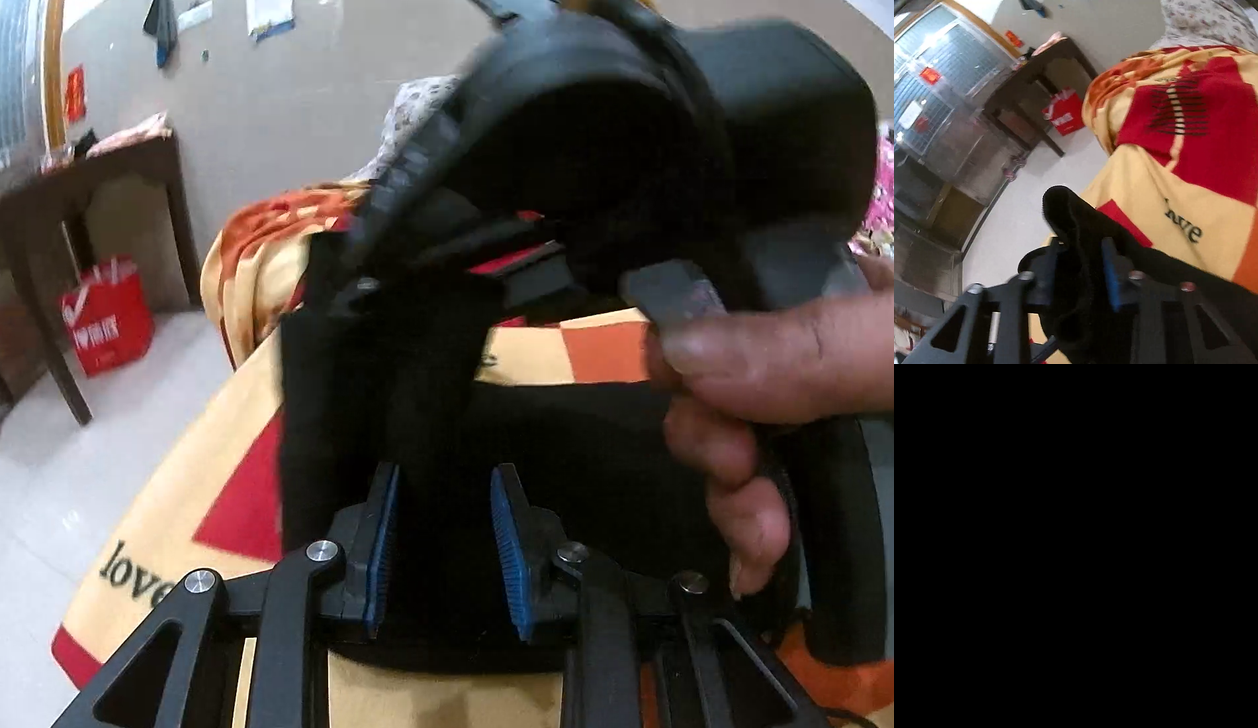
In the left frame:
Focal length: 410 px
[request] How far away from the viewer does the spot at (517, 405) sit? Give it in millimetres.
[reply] 219 millimetres
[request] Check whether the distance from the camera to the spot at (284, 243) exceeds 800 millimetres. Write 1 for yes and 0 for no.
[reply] 0
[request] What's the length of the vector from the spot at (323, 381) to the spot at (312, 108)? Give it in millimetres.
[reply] 1402 millimetres
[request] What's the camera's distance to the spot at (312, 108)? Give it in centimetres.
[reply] 113.0 centimetres
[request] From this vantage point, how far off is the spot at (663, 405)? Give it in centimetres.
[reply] 20.8 centimetres
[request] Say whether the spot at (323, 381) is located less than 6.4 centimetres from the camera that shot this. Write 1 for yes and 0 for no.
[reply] 0
